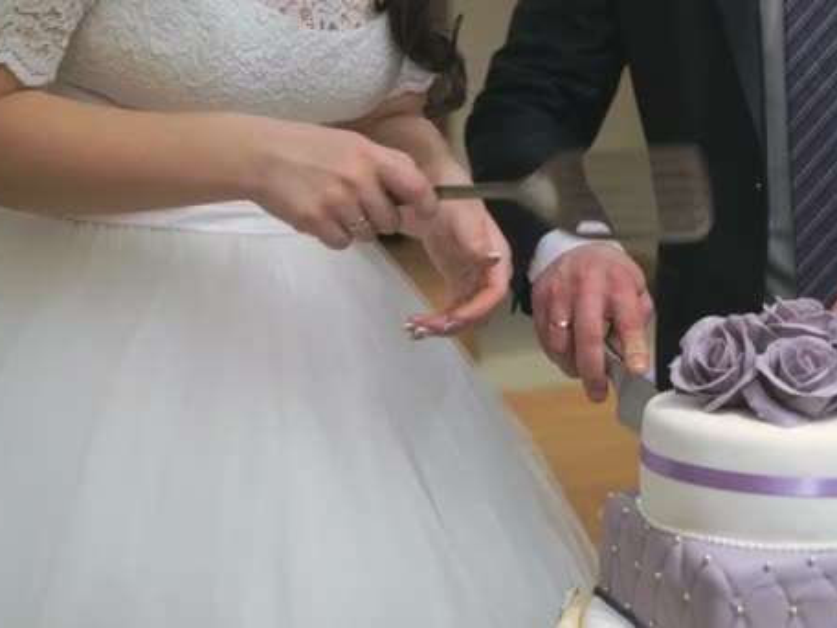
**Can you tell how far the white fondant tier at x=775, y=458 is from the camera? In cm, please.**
The white fondant tier at x=775, y=458 sits about 115.9 cm away.

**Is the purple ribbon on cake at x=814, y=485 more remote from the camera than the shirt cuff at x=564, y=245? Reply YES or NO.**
NO

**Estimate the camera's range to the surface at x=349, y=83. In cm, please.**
Roughly 149.9 cm from the viewpoint.

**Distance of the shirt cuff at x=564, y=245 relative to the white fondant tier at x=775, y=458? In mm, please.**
approx 602 mm

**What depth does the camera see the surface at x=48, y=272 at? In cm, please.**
It's roughly 141.9 cm from the lens.

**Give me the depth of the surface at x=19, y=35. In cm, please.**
Around 129.6 cm.

